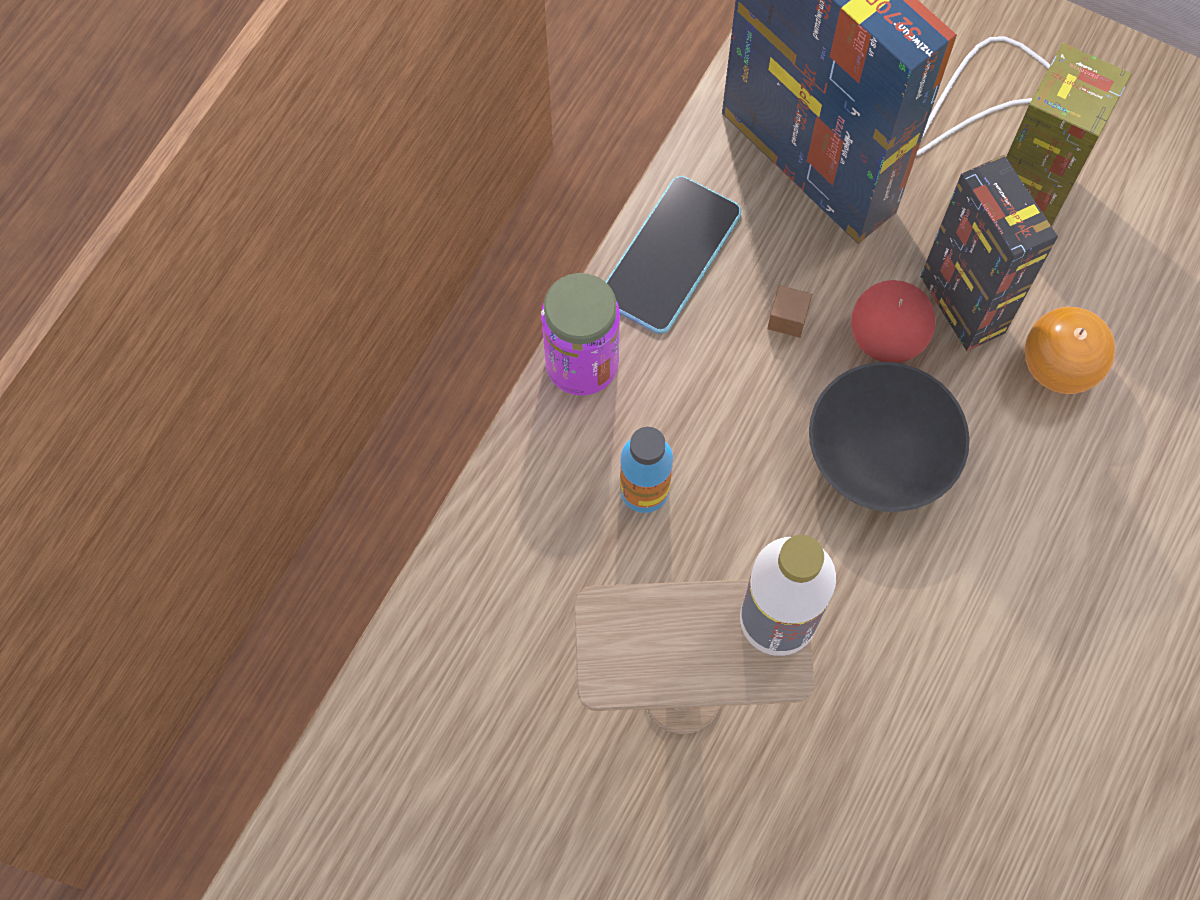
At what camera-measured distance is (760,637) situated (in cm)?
122.9

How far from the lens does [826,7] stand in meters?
1.360

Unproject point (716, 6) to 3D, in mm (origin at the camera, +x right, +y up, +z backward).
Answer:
(187, 713, -2669)

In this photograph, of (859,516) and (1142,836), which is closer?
(1142,836)

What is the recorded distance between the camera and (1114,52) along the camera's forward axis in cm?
167.4

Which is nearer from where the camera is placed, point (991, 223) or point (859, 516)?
point (991, 223)

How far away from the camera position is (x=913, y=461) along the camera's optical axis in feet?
4.977

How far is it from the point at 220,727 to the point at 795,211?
3.738 ft

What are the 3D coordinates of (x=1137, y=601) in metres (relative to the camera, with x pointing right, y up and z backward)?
(0.478, -0.135, -1.475)

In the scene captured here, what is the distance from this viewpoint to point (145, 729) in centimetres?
212.3

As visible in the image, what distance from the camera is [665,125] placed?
8.504ft

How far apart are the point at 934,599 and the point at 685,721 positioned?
0.819ft

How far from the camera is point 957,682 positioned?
1.450m

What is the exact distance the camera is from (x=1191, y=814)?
140.9 cm

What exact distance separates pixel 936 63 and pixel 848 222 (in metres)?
0.255

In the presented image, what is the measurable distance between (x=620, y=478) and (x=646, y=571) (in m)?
0.087

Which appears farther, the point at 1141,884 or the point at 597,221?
the point at 597,221

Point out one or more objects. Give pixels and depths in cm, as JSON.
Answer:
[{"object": "bowl", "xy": [889, 436], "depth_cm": 152.6}]
